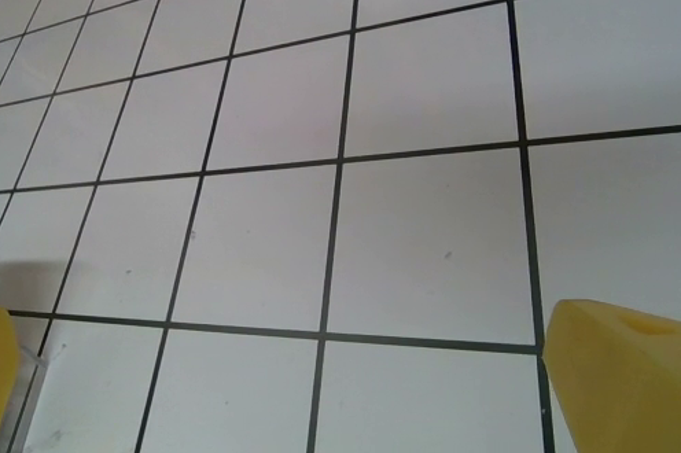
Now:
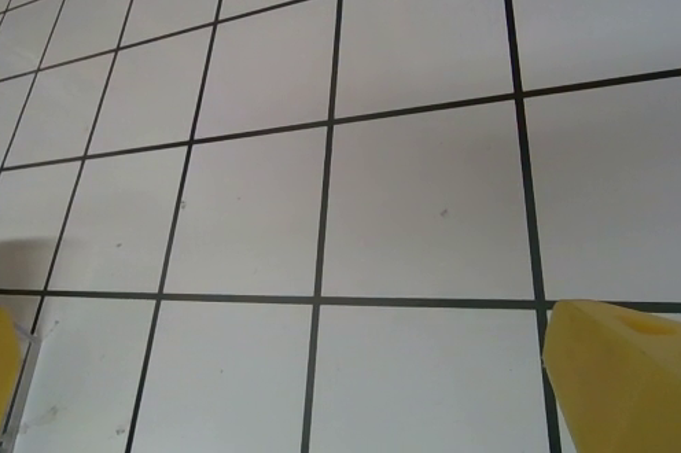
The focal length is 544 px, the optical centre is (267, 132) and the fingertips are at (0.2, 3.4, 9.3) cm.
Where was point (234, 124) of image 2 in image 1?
[246, 157]
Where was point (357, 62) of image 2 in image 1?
[368, 102]
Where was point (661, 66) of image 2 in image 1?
[661, 121]
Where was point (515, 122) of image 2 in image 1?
[519, 169]
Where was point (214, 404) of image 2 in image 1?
[219, 435]
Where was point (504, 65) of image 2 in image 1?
[510, 111]
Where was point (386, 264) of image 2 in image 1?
[391, 303]
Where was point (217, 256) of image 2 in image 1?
[225, 287]
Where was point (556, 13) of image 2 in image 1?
[560, 63]
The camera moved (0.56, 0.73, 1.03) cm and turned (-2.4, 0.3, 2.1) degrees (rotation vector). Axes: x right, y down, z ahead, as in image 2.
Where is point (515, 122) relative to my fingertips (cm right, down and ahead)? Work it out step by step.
Match in image 1: (519, 169)
Lens distortion: small
Corrected for the turn = (519, 169) rotated by (2.4, -0.3, -2.1) degrees = (516, 137)
Disparity in y = 137 - 122 = 15 px
Pixels from centre = 137 - 132 = 5 px
Depth = (focal length × move down - pixels from centre × move ahead) / disparity = (544 × 0.73 - 5 × 1.03) / 15 = (397.12 - 5.15) / 15 = 391.97 / 15 = 26.1 cm
Right of the camera = (x - centre x) × depth / focal length = (515 - 267) × 26.1 / 544 = 11.9 cm
Down from the camera = (y - centre y) × depth / focal length = (122 - 132) × 26.1 / 544 = -0.5 cm
From the fingertips = (right, down, depth) - fingertips = (11.9, -0.5, 26.1) - (0.2, 3.4, 9.3) = (11.7, -3.9, 16.8) cm
Would the fingertips close on that exact spot? no
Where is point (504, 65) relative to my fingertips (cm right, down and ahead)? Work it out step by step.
Match in image 1: (510, 111)
Lens distortion: small, but the parallax is too slight for a reliable depth
Estimated depth ≈ 27.5 cm
Right of the camera = (x - centre x) × depth / focal length = (504 - 267) × 27.5 / 544 = 12.0 cm
Down from the camera = (y - centre y) × depth / focal length = (65 - 132) × 27.5 / 544 = -3.4 cm
From the fingertips = (right, down, depth) - fingertips = (12.0, -3.4, 27.5) - (0.2, 3.4, 9.3) = (11.8, -6.8, 18.2) cm
Would the fingertips close on that exact spot? no
